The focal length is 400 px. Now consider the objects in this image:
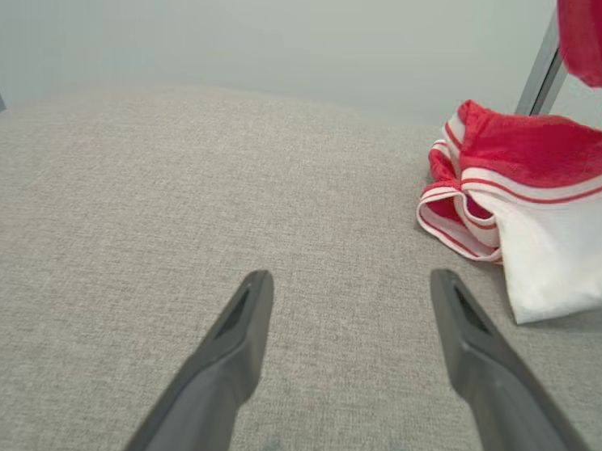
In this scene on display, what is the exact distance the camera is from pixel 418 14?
62.5 centimetres

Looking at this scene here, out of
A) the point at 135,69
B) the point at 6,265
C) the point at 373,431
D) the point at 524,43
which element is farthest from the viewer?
the point at 135,69

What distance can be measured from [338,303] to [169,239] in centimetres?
10.2

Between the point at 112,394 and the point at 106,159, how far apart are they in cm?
19.1

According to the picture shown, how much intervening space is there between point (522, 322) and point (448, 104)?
59.2cm

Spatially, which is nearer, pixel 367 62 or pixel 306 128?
pixel 306 128

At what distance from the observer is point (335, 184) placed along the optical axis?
0.283m

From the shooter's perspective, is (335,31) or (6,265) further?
(335,31)

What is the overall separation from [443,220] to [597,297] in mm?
96

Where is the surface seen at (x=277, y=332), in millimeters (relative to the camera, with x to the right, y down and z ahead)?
(-11, 49, 183)

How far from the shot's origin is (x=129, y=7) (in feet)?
2.257

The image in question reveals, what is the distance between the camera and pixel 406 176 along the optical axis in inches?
11.73

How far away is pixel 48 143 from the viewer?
0.329 meters

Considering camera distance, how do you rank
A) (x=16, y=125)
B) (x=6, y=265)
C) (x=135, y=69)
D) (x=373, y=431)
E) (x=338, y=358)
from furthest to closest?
(x=135, y=69) > (x=16, y=125) > (x=6, y=265) > (x=338, y=358) > (x=373, y=431)

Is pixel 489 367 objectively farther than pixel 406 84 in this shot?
No

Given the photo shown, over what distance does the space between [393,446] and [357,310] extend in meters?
0.066

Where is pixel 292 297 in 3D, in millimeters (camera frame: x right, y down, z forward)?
(-4, 36, 199)

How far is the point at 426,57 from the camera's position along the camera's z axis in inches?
25.91

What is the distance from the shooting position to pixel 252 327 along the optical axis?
0.088 m

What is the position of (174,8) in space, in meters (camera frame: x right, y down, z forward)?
(-0.196, -0.342, 0.677)

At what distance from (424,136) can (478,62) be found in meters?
0.381

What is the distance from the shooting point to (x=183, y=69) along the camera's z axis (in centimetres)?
73.3

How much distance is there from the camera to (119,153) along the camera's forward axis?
12.24 inches
